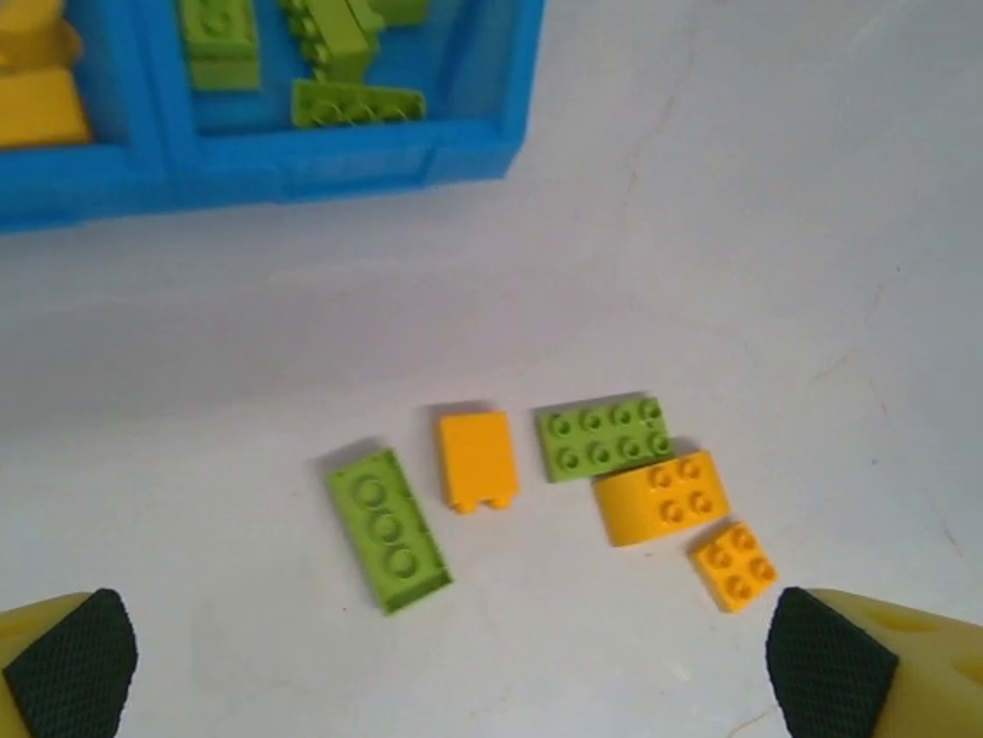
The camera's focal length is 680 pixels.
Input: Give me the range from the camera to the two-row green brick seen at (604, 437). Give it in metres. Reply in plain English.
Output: The camera sees the two-row green brick seen at (604, 437) at a depth of 0.322 m.
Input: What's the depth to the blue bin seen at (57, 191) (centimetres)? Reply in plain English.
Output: From the viewpoint of this photo, the blue bin seen at (57, 191) is 26.0 cm away.
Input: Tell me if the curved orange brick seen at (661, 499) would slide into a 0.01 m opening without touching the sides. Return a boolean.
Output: False
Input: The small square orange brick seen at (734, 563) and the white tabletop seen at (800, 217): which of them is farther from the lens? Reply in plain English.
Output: Given the small square orange brick seen at (734, 563) and the white tabletop seen at (800, 217), the farther one from the lens is the white tabletop.
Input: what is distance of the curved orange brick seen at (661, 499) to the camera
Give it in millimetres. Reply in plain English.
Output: The depth of the curved orange brick seen at (661, 499) is 310 mm.
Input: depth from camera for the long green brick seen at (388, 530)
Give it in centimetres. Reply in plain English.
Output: The distance from the camera to the long green brick seen at (388, 530) is 28.9 cm.
